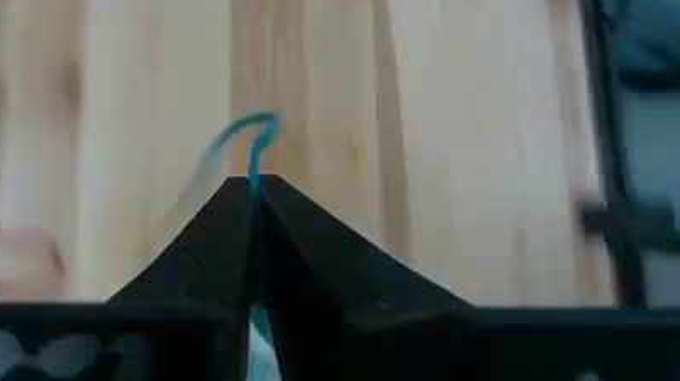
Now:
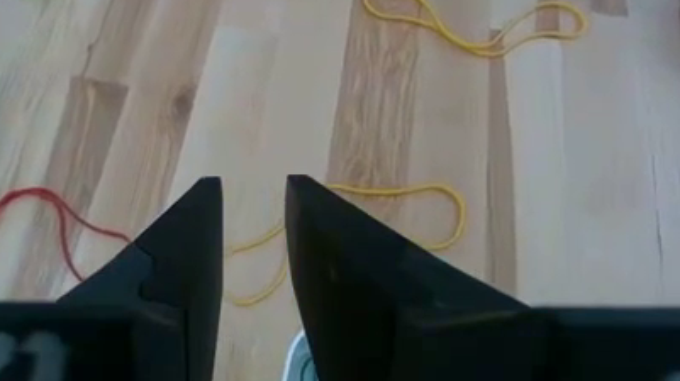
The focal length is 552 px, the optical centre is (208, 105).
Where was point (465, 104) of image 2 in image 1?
[352, 41]
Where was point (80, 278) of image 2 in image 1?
[6, 290]
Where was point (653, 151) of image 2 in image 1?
[513, 62]
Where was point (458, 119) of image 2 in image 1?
[347, 58]
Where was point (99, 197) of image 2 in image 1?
[6, 207]
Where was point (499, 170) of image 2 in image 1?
[386, 103]
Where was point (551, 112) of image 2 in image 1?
[429, 37]
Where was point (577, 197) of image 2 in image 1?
[452, 118]
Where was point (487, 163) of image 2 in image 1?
[376, 99]
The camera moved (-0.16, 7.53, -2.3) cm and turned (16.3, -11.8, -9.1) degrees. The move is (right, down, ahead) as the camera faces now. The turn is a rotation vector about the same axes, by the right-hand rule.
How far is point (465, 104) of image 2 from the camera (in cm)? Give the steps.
In image 1: (352, 41)
Lens distortion: small
Corrected for the turn = (352, 41) rotated by (-16.3, 11.8, 9.1) degrees = (482, 236)
Disparity in y = 236 - 104 = 132 px
Pixels from centre = 236 - 105 = 131 px
Depth = (focal length * move down - pixels from centre * move ahead) / disparity = (552 * 7.53 - 131 * (-2.3)) / 132 = (4156.56 - (-301.3)) / 132 = 4457.86 / 132 = 33.8 cm
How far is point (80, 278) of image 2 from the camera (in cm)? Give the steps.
In image 1: (6, 290)
Lens distortion: small
Corrected for the turn = (6, 290) rotated by (-16.3, 11.8, 9.1) degrees = (68, 439)
Disparity in y = 439 - 278 = 161 px
Pixels from centre = 439 - 105 = 334 px
Depth = (focal length * move down - pixels from centre * move ahead) / disparity = (552 * 7.53 - 334 * (-2.3)) / 161 = (4156.56 - (-768.2)) / 161 = 4924.76 / 161 = 30.6 cm
